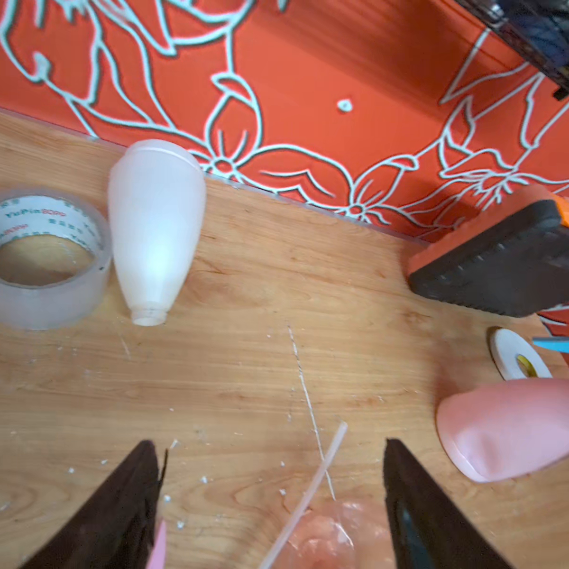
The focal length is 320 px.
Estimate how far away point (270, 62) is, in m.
0.350
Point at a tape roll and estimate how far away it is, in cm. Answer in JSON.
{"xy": [23, 212], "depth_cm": 25.1}
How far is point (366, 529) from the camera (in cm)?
26.5
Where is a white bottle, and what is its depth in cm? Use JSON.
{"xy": [156, 192], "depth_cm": 26.0}
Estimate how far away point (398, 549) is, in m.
0.083
